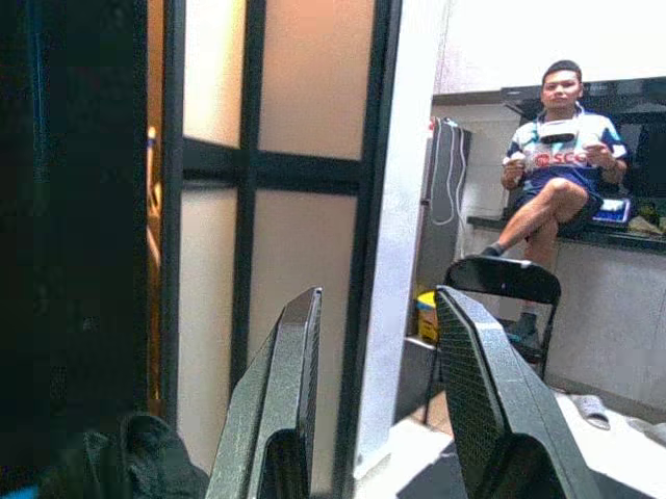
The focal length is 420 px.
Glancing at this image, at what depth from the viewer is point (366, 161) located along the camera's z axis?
3.383 ft

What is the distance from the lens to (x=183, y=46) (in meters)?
0.713

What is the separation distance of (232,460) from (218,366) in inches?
37.93

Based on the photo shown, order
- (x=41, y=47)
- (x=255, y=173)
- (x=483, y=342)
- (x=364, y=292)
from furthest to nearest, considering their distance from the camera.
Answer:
(x=364, y=292), (x=255, y=173), (x=41, y=47), (x=483, y=342)

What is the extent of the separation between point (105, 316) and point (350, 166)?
0.714 m

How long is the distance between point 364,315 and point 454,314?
3.392 ft

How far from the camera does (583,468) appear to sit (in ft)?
0.203

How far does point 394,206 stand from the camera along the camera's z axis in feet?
3.688

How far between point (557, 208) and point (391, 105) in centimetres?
88.6

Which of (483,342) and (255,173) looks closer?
(483,342)

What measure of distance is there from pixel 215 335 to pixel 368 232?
443mm

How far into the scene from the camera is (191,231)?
2.793ft

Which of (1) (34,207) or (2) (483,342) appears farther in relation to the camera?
(1) (34,207)

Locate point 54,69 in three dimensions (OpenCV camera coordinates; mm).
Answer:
(-233, -144, 345)

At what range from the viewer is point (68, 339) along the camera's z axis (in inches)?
14.99

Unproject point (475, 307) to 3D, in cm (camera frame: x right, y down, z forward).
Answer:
(3.2, 1.5, 9.5)

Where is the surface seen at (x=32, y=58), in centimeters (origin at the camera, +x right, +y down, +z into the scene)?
(-24.3, -14.8, 33.5)

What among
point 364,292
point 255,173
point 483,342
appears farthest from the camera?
point 364,292

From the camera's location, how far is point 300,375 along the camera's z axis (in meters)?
0.077

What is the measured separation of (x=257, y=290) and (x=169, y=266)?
0.259 m

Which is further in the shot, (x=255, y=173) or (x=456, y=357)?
(x=255, y=173)

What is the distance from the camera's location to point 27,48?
332mm

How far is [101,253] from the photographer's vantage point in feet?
1.281
